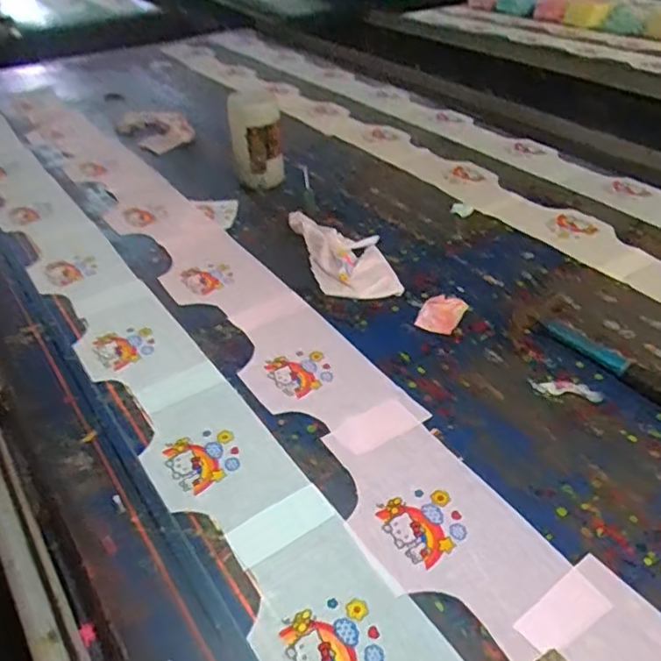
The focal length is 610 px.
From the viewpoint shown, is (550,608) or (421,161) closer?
(550,608)

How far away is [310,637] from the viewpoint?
52.2 centimetres

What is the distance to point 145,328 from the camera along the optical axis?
2.720 ft

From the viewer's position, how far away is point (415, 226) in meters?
1.03

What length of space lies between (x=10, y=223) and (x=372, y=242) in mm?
639

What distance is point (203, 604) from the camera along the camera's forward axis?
0.55 m

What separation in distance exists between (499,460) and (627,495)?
129 mm

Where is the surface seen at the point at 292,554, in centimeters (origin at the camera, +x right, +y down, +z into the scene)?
(-3.6, 21.3, 58.2)

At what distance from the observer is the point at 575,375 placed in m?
0.75

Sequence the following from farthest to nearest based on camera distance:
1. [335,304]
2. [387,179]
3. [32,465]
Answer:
[387,179], [335,304], [32,465]

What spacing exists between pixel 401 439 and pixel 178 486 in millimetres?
246

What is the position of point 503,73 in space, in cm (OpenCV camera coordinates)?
(48.1, -71.5, 170.1)

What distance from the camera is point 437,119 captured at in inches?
55.34

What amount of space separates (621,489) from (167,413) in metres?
0.50

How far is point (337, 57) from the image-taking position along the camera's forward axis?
1.64 metres

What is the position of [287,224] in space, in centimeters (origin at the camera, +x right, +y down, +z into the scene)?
(-7.2, -17.4, 101.1)

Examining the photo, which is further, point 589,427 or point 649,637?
point 589,427

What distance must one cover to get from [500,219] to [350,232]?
259 mm

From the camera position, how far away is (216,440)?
2.266 feet

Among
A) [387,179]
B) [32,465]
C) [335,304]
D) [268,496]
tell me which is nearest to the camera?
[268,496]

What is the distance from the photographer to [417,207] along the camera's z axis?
42.55 inches

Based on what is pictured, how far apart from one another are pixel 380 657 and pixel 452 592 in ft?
0.29

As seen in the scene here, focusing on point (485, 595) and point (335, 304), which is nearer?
point (485, 595)
